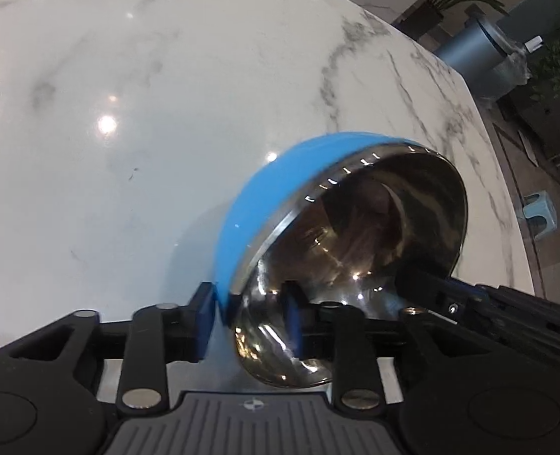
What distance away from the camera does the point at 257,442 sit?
0.053 metres

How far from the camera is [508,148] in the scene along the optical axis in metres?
2.004

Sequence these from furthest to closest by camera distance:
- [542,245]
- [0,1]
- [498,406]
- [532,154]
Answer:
[532,154]
[542,245]
[0,1]
[498,406]

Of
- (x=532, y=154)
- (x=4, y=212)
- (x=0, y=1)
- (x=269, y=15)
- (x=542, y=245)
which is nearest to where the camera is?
(x=4, y=212)

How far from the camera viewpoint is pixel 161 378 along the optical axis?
0.067 metres

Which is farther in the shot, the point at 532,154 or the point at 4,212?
the point at 532,154

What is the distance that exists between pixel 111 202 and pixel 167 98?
0.082m

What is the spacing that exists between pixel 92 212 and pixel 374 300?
0.148 m

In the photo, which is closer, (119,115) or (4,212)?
(4,212)

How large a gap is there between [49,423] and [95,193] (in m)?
0.147

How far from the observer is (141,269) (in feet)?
0.582

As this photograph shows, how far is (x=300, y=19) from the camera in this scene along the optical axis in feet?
1.127

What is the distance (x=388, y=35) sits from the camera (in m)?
0.464

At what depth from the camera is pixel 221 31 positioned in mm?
270

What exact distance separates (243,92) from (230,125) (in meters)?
0.035

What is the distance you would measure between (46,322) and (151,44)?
19.2 centimetres

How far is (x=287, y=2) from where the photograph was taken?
0.343 m

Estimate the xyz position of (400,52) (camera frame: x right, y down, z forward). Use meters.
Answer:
(0.173, -0.241, 0.463)

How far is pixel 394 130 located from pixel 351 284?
0.781ft

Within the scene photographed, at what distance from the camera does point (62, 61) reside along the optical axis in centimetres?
18.3

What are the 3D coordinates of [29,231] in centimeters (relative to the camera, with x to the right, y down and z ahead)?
(-11.8, 0.4, 14.9)

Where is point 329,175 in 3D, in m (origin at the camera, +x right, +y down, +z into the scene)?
(0.015, -0.015, 0.110)

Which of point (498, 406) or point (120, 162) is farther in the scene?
point (120, 162)
